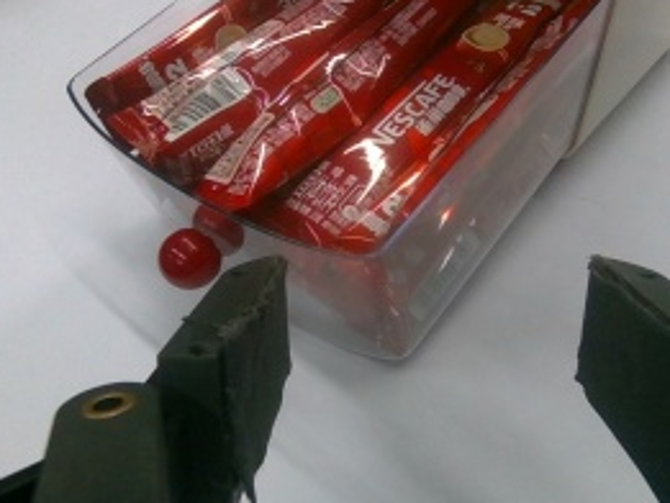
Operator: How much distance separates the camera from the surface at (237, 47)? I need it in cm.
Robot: 18.9
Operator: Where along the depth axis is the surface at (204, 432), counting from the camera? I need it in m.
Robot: 0.072
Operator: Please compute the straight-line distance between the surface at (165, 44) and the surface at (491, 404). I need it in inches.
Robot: 5.9
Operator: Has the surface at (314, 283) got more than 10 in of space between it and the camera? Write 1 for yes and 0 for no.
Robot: 0
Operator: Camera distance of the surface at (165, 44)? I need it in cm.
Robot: 18.5
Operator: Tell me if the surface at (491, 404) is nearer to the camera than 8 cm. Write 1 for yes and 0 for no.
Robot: 0
